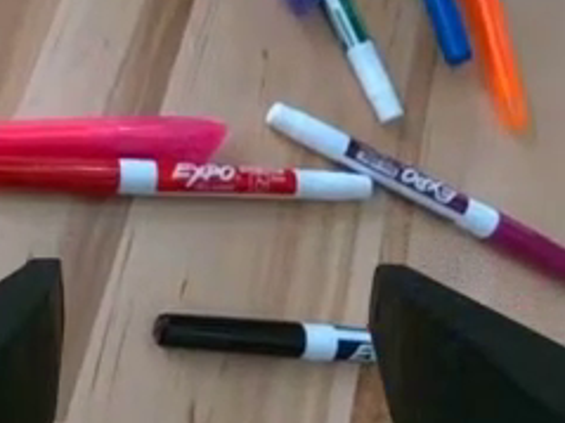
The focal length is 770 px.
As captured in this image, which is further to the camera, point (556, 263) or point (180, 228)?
point (556, 263)

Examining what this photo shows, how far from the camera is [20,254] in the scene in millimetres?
222

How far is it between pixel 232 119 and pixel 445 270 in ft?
0.304

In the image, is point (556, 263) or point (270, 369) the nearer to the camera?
point (270, 369)

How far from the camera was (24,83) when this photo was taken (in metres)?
0.236

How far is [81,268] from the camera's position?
9.02 inches

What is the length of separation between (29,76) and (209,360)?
0.107 m

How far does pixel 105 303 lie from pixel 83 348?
15mm

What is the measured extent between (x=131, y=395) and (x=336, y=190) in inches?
3.83

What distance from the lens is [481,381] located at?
0.083 metres

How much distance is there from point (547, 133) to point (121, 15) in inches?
6.93

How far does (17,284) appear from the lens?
92 millimetres

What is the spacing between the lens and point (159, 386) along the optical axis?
230 mm

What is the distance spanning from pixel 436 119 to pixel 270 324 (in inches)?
4.34

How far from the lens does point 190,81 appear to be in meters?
0.261

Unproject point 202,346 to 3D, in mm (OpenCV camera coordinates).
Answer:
(-25, 41, 233)

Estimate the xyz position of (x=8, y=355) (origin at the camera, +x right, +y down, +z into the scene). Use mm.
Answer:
(-27, 14, 73)

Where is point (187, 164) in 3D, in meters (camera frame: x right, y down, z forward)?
(-0.031, -0.015, 0.244)

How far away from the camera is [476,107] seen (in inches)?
12.24

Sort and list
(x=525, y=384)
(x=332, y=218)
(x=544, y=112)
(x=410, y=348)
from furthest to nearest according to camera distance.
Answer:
(x=544, y=112)
(x=332, y=218)
(x=410, y=348)
(x=525, y=384)

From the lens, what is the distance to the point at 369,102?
0.289 metres

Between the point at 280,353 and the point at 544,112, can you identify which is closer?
the point at 280,353

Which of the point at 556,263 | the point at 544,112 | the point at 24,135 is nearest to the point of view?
the point at 24,135
